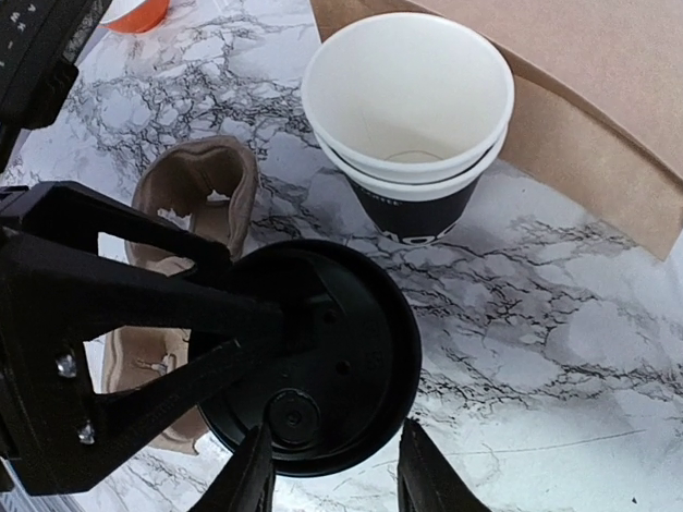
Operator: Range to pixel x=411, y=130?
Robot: 22.2 centimeters
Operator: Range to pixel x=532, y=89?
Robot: 21.4 centimeters
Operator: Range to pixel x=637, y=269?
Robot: 21.1 centimeters
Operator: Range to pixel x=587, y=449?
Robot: 18.4 centimeters
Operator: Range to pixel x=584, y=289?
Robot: 21.6 centimeters
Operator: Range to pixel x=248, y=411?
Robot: 12.1 centimeters
